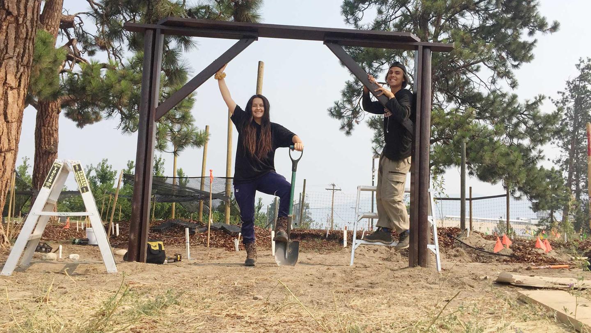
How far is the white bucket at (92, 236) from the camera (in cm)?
621.1
